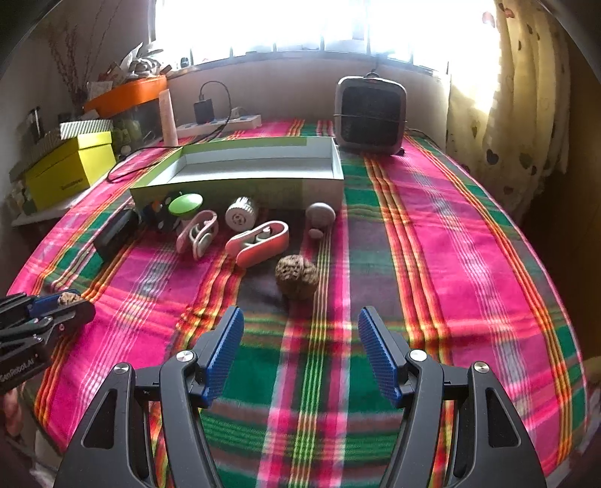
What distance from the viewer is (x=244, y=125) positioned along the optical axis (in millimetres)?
486

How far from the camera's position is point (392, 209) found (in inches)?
8.87

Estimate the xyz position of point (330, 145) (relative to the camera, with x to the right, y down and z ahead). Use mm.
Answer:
(46, -153, 305)

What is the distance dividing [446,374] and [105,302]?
22.9 cm

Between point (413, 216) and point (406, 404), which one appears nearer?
point (406, 404)

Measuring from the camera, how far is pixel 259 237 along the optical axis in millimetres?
178

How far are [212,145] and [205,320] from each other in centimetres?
28.4

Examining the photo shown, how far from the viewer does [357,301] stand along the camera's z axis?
0.478 ft

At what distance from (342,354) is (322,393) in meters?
0.03

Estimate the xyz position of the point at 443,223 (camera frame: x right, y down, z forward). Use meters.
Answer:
(0.154, -0.030, 0.210)

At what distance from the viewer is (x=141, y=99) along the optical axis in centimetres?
42.0

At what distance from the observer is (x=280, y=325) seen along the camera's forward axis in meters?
0.14

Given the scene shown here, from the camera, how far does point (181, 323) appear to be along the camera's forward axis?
134mm

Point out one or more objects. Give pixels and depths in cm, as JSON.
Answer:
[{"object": "grey knob", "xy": [320, 215], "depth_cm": 19.0}, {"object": "pink clip", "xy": [259, 242], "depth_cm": 16.6}, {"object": "black bar", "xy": [115, 234], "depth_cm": 17.9}, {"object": "white ribbed cap", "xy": [240, 213], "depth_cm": 18.8}]

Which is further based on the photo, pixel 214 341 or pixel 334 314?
pixel 334 314

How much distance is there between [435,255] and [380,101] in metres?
0.26

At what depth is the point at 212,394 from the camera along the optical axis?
0.07 m

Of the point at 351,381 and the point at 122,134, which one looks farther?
the point at 122,134
